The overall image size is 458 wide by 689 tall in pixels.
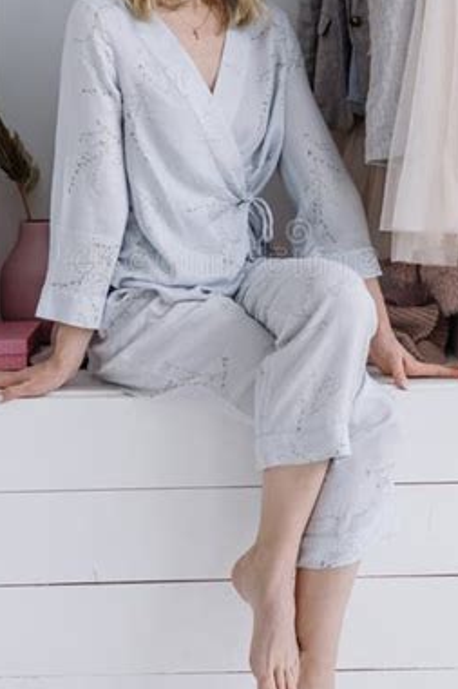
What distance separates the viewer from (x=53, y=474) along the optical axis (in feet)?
7.61

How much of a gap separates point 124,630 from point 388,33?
0.98 meters

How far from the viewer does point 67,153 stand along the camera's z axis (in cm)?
233

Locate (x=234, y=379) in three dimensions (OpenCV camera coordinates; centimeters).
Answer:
(1, 5, 225)

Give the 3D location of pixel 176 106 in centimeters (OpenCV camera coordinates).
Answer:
(-8, -36, 233)

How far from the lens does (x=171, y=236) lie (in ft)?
7.79

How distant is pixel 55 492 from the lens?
2325 mm

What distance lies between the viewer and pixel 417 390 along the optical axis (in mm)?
2315

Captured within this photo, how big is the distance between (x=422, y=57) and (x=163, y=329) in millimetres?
553

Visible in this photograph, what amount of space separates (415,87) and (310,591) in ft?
2.43

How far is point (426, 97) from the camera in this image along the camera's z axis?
7.41 ft

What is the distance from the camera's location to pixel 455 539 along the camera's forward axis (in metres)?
2.37

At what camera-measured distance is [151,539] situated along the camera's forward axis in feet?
7.69

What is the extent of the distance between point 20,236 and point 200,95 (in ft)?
1.45

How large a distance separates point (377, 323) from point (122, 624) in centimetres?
59

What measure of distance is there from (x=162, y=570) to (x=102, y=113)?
69 cm

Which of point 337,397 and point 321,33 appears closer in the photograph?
point 337,397

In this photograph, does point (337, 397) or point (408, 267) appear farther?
point (408, 267)

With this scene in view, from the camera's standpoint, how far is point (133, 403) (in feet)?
7.55

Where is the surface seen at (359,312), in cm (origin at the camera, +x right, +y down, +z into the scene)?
(18, -4, 214)
